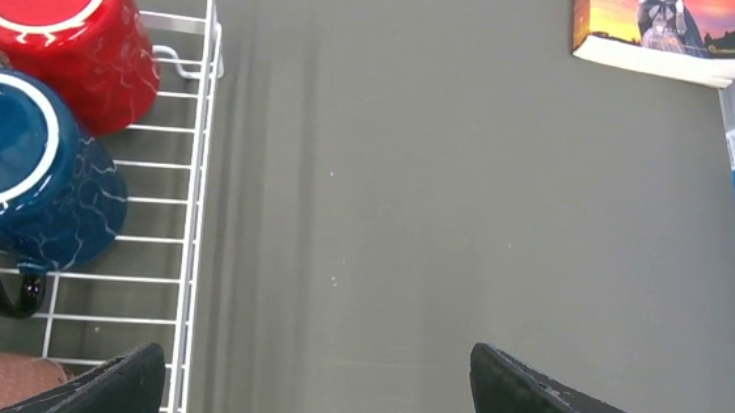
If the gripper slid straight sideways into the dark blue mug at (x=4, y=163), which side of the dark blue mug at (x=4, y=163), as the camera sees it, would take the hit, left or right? right
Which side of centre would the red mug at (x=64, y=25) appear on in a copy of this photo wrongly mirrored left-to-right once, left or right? right
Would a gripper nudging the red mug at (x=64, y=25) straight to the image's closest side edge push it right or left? left
